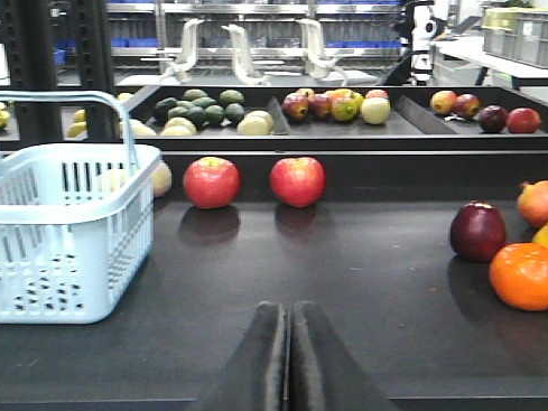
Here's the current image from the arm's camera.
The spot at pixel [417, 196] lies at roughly 1.042 m from the camera.
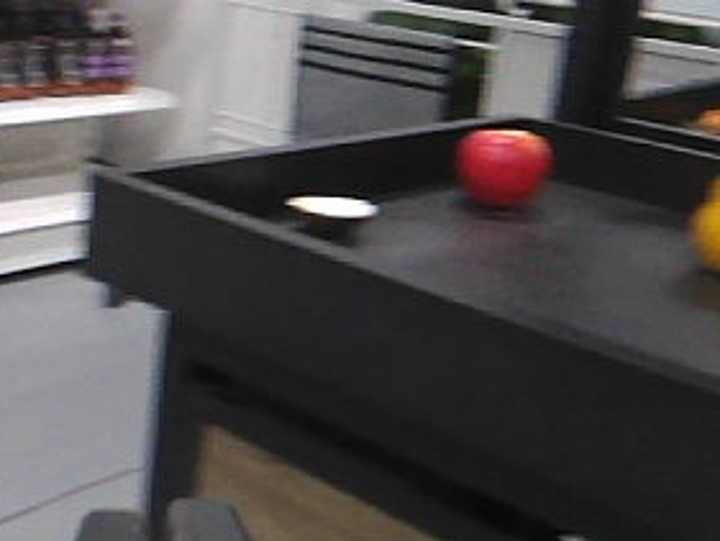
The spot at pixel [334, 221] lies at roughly 1.255 m from the camera.
